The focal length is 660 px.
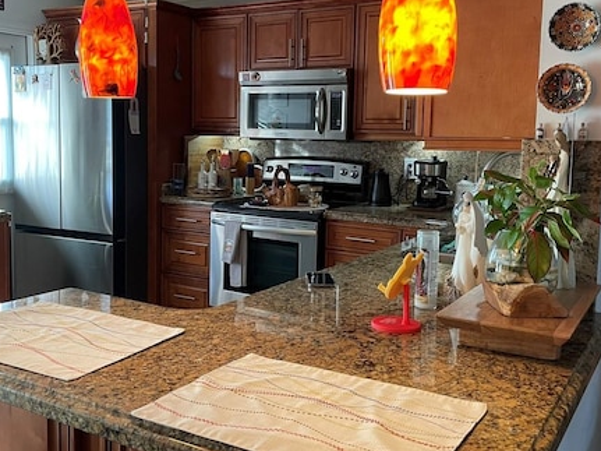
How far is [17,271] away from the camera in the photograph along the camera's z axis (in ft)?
14.9

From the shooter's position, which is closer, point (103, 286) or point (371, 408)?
point (371, 408)

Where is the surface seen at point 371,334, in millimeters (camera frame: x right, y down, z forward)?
(159, 245, 1520)

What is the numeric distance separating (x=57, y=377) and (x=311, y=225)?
278 cm

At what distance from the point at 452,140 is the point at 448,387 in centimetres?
91

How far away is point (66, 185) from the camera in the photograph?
167 inches

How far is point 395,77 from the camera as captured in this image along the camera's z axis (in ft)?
3.70

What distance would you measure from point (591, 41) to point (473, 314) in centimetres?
76

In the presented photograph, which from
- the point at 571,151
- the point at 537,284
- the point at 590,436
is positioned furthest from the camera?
the point at 590,436

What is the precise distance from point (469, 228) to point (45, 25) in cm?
385

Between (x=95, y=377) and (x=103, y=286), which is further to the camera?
(x=103, y=286)

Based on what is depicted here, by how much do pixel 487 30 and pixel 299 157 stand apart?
9.32 ft

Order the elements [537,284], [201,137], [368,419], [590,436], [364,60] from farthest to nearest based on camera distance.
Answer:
[201,137] > [364,60] > [590,436] > [537,284] > [368,419]

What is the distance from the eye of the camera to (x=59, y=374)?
1217 millimetres

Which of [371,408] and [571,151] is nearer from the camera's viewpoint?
[371,408]

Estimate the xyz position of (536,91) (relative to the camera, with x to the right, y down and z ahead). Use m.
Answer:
(0.62, -0.35, 1.77)

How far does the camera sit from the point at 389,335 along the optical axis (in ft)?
4.96

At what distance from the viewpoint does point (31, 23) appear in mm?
4709

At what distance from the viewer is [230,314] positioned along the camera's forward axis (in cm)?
165

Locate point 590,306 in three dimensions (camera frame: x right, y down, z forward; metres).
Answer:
(0.70, 0.19, 1.67)

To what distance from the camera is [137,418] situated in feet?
3.45

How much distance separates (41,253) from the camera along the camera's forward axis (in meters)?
4.42

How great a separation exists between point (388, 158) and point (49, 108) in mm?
2285
